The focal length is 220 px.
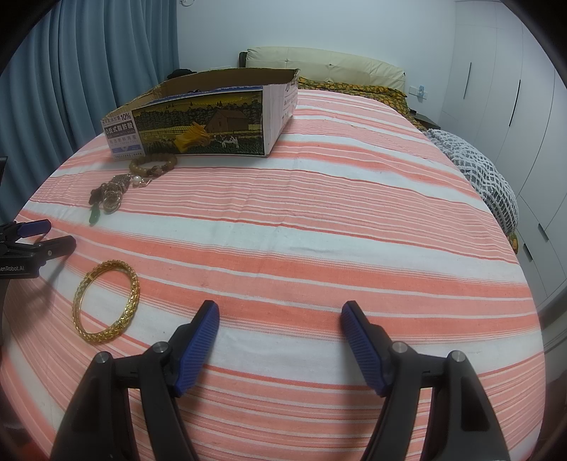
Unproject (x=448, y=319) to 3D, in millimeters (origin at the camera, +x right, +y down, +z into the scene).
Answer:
(115, 58, 109)

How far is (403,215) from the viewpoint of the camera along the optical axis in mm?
180

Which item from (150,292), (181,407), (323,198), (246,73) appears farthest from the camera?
(246,73)

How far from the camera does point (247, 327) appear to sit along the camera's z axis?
111mm

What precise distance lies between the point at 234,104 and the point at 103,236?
0.621 ft

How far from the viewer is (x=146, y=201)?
0.626 ft

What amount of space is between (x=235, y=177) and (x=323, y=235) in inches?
4.36

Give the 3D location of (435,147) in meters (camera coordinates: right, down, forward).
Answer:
(0.293, -0.166, 0.325)

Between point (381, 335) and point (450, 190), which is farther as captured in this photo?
point (450, 190)

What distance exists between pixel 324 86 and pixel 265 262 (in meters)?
2.174

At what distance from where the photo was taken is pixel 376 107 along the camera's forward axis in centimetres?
50.7

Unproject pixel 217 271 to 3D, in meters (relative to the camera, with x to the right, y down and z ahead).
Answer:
(-0.043, 0.026, 0.136)

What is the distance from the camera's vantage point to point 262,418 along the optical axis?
0.075 meters

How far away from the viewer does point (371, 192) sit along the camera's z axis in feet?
0.660

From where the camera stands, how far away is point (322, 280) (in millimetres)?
133

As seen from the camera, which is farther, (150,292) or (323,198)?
(323,198)

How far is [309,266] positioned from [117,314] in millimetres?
137

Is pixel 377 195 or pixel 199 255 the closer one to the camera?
pixel 199 255

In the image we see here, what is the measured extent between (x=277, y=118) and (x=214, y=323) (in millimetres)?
224

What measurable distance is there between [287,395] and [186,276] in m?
0.096

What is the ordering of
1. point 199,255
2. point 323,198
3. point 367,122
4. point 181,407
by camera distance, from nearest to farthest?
1. point 181,407
2. point 199,255
3. point 323,198
4. point 367,122

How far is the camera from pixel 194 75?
0.328 m

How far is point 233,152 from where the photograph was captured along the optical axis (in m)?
0.247
